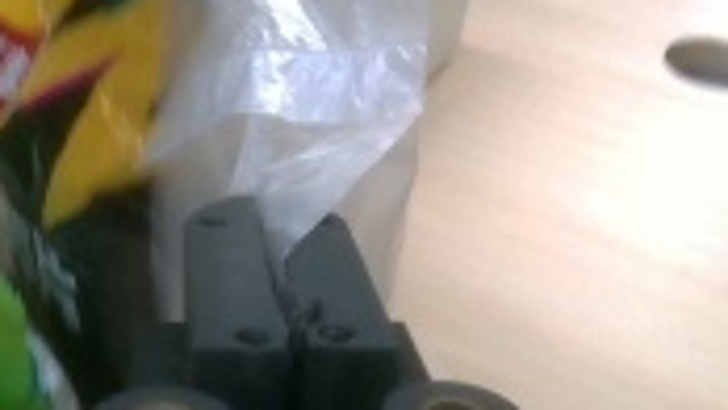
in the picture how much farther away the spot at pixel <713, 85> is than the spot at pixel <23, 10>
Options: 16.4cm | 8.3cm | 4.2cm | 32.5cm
32.5cm

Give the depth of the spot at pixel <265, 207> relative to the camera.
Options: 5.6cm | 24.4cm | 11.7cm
11.7cm

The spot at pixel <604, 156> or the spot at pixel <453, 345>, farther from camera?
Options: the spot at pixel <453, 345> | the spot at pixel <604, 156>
the spot at pixel <604, 156>

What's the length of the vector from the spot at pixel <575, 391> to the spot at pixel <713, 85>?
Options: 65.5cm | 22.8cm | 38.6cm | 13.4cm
22.8cm

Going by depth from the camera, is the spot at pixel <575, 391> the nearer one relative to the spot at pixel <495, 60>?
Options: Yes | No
Yes

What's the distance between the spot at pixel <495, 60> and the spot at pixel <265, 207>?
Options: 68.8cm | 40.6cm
40.6cm

